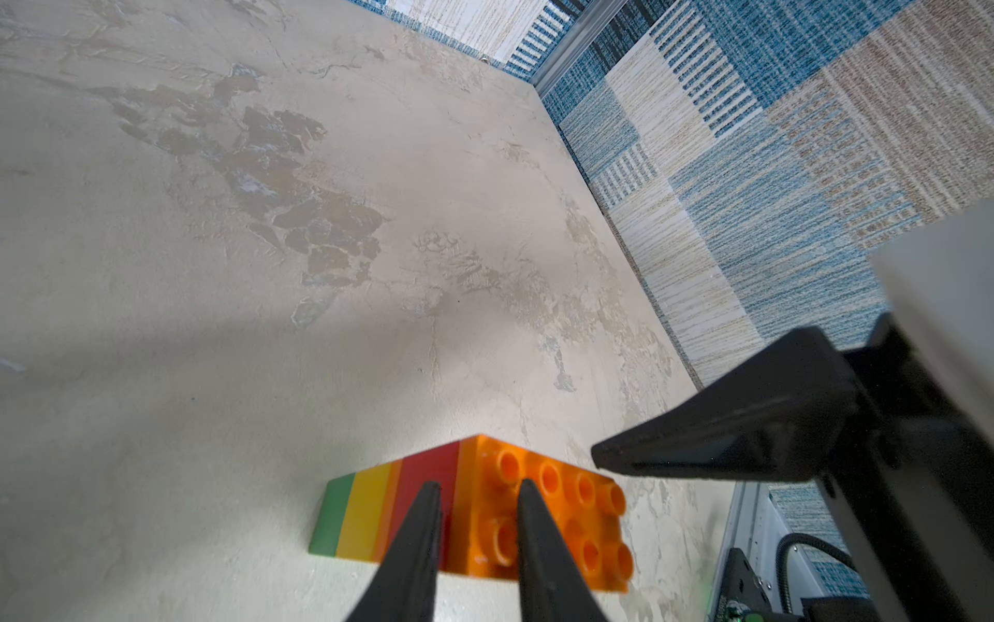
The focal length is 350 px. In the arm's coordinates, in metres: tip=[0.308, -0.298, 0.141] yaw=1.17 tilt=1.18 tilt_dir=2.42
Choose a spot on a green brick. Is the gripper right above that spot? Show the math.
Green brick: pixel (339, 504)
Spot straight below the gripper: (481, 498)
Gap right in the image ≈ -0.007 m
Gap up in the image ≈ 0.007 m
Image right, in the arm's axes = (cos(yaw), sin(yaw)) = (cos(1.17), sin(1.17)) = (0.390, 0.921)
Image up, in the arm's axes = (-sin(yaw), cos(yaw)) = (-0.921, 0.390)
Move = gap right · image right + gap up · image up = -0.007 · (0.390, 0.921) + 0.007 · (-0.921, 0.390) = (-0.009, -0.004) m
Target = tip + move = (0.308, -0.298) + (-0.009, -0.004) = (0.299, -0.302) m
Length of the move = √((-0.009)² + (-0.004)²) = 0.010 m
Lined up (within 0.02 m)? 0.010 < 0.02, so yes
